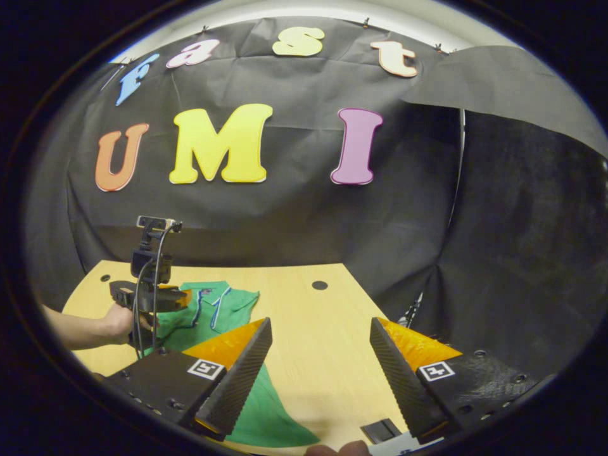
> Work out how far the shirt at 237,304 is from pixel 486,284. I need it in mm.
810 mm.
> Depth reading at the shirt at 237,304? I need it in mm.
511 mm.
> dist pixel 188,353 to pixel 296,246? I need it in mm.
672 mm.
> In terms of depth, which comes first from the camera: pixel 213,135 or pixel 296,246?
Pixel 213,135.
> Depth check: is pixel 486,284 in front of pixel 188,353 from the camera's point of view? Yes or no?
No.
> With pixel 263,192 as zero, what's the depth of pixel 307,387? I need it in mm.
-389 mm.
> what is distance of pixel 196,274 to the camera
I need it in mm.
652 mm.
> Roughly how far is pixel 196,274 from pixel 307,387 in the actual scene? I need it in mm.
569 mm.
